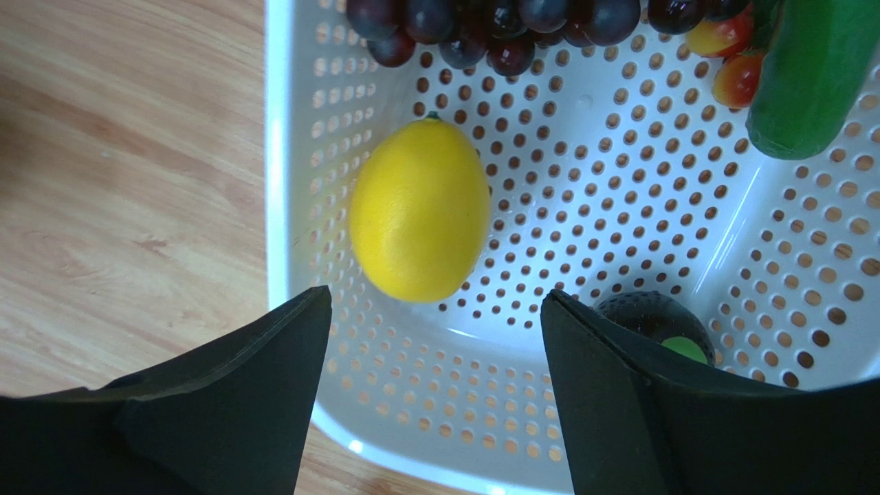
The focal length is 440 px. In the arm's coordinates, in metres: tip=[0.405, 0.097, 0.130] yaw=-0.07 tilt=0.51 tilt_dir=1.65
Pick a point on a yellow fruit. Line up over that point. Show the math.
Yellow fruit: pixel (420, 196)
Where the gripper would land: (441, 249)
Error right in the picture ≈ -0.009 m
Error up in the picture ≈ 0.023 m
Picture right, in the arm's axes = (cos(yaw), sin(yaw)) = (cos(-0.07), sin(-0.07)) = (0.998, -0.070)
Picture up, in the arm's axes = (-sin(yaw), cos(yaw)) = (0.070, 0.998)
Move = error right × picture right + error up × picture up = -0.009 × (0.998, -0.070) + 0.023 × (0.070, 0.998) = (-0.007, 0.024) m
New position = tip + move = (0.405, 0.097) + (-0.007, 0.024) = (0.398, 0.121) m
Distance to move = √((-0.007)² + 0.024²) = 0.025 m
Lined up already (within 0.02 m)? 0.025 ≥ 0.02, so no
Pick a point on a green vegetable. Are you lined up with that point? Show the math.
Green vegetable: pixel (823, 47)
Where the gripper would land: (441, 249)
Error right in the picture ≈ 0.123 m
Error up in the picture ≈ 0.078 m
Picture right, in the arm's axes = (cos(yaw), sin(yaw)) = (cos(-0.07), sin(-0.07)) = (0.998, -0.070)
Picture up, in the arm's axes = (-sin(yaw), cos(yaw)) = (0.070, 0.998)
Move = error right × picture right + error up × picture up = 0.123 × (0.998, -0.070) + 0.078 × (0.070, 0.998) = (0.128, 0.069) m
New position = tip + move = (0.405, 0.097) + (0.128, 0.069) = (0.533, 0.166) m
Distance to move = √(0.128² + 0.069²) = 0.145 m
Lined up (within 0.02 m)? 0.145 ≥ 0.02, so no
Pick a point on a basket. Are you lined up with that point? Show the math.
Basket: pixel (643, 205)
Where the gripper would land: (441, 249)
Error right in the picture ≈ 0.103 m
Error up in the picture ≈ 0.004 m
Picture right, in the arm's axes = (cos(yaw), sin(yaw)) = (cos(-0.07), sin(-0.07)) = (0.998, -0.070)
Picture up, in the arm's axes = (-sin(yaw), cos(yaw)) = (0.070, 0.998)
Move = error right × picture right + error up × picture up = 0.103 × (0.998, -0.070) + 0.004 × (0.070, 0.998) = (0.103, -0.003) m
New position = tip + move = (0.405, 0.097) + (0.103, -0.003) = (0.508, 0.094) m
Distance to move = √(0.103² + (-0.003)²) = 0.103 m
Lined up (within 0.02 m)? 0.103 ≥ 0.02, so no
